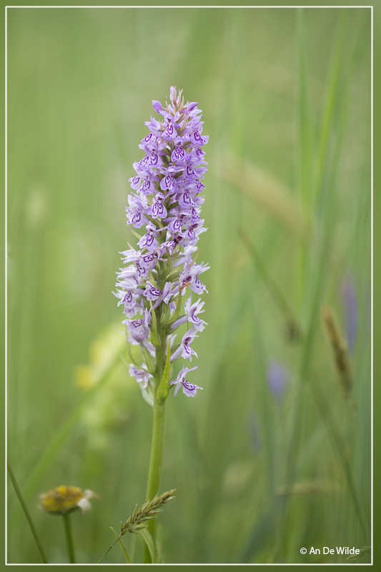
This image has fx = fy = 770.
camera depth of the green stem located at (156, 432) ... 23.6 centimeters
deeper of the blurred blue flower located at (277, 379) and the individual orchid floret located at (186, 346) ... the blurred blue flower
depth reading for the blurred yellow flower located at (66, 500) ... 26.5 centimeters
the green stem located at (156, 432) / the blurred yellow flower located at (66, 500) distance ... 5.2 centimeters
